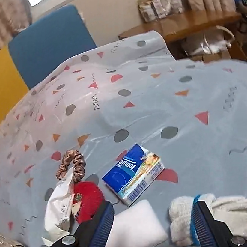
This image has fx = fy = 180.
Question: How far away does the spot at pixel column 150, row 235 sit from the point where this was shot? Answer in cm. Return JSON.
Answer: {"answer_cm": 16.7}

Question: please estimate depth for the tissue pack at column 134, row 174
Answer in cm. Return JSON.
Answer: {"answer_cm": 22.9}

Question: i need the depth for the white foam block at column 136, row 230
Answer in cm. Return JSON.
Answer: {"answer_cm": 17.7}

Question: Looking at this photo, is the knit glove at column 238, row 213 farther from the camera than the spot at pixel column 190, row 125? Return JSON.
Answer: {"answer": false}

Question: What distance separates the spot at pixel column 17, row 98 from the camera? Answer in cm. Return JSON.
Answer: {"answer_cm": 80.6}

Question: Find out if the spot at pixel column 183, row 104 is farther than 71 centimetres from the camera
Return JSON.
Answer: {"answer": false}

